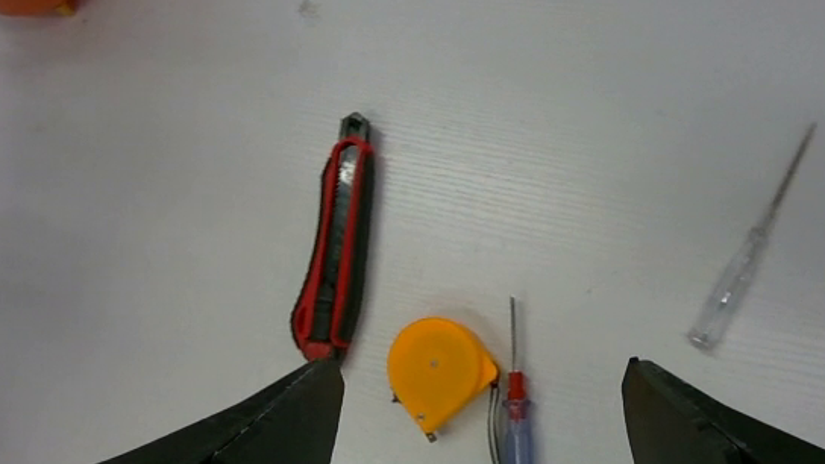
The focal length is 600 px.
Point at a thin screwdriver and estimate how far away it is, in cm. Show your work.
Position in the image: (724, 299)
Edges: (698, 348), (812, 139)
Size in the image = √((812 - 698)² + (348 - 139)²) = 238 px
Real size ≈ 12.7 cm
Depth = focal length · real size / size in the image = 600 · 12.7 / 238 = 32.0 cm
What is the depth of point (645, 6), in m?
0.35
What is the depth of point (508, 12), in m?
0.37
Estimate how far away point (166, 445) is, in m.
0.09
